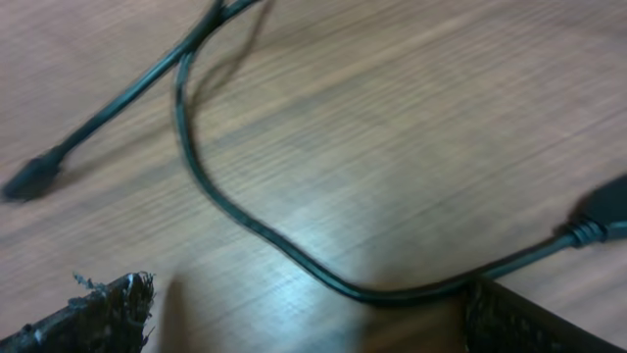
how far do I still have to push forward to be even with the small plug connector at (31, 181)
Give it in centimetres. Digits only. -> 4.2
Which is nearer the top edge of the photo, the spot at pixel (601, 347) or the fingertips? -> the fingertips
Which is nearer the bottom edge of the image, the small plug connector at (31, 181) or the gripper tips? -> the gripper tips
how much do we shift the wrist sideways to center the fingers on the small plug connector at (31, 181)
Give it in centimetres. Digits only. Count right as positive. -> -11.3
